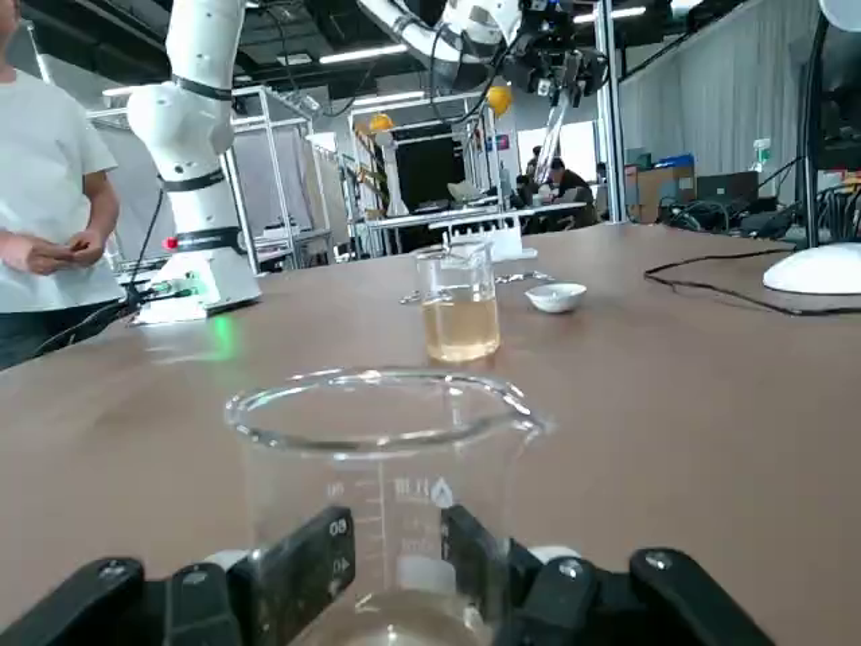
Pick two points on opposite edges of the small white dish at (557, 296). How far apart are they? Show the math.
Real size ≈ 5.8 cm
Edge pixels: (529, 298), (581, 298)
Size in pixels = 581 - 529 = 52 px
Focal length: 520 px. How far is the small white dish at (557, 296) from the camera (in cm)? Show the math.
Distance from the camera = focal length · real size / size in pixels = 520 · 5.8 / 52 = 58.0 cm
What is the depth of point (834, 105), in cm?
110.3
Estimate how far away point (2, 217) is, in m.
1.133
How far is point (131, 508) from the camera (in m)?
0.291
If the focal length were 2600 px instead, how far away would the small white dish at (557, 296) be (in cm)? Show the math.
Distance from the camera = focal length · real size / size in pixels = 2600 · 5.8 / 52 = 290.0 cm
